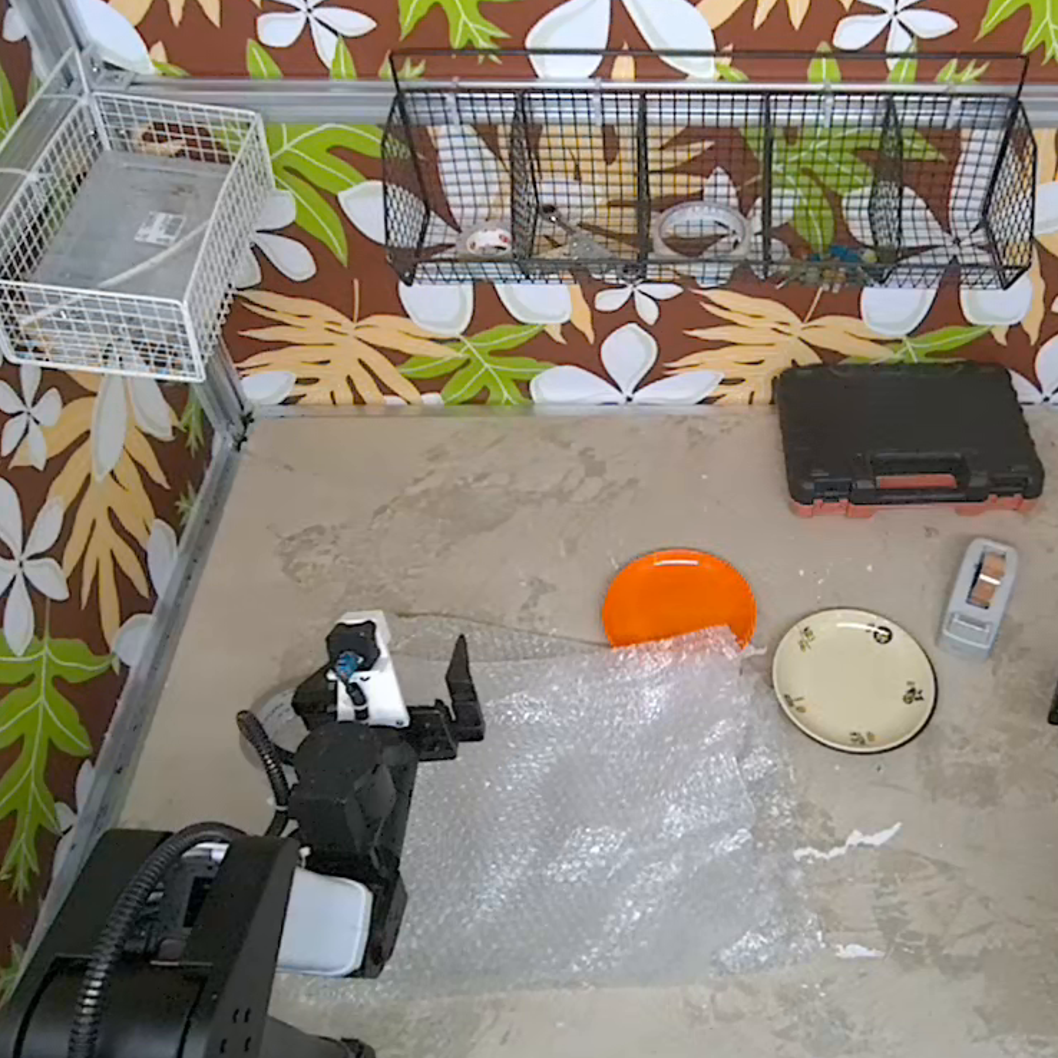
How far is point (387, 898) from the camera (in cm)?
71.3
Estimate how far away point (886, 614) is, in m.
1.031
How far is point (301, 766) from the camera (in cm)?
69.4
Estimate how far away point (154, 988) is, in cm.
45.5
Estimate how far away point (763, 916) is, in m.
0.844
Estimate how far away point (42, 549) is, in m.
0.904
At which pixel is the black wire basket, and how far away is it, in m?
(523, 169), 0.982 m
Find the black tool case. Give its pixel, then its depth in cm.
(856, 437), 117.6 cm
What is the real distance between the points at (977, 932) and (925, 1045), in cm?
10.0
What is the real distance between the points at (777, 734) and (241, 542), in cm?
60.8
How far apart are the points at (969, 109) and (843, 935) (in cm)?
71.9
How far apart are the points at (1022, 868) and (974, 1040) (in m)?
0.152
